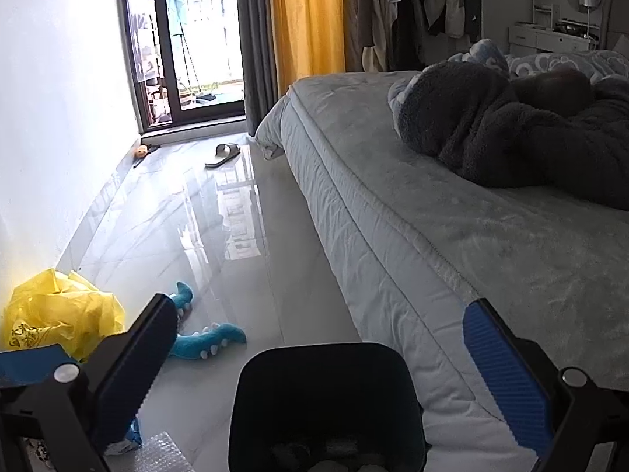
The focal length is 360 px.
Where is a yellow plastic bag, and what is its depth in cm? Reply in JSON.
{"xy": [53, 308], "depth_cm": 67.2}
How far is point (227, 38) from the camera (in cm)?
215.0
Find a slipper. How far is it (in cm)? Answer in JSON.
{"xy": [225, 152], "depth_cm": 185.2}
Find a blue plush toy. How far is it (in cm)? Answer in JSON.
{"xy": [202, 345], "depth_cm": 75.6}
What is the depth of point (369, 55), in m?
1.885
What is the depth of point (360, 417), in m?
0.511
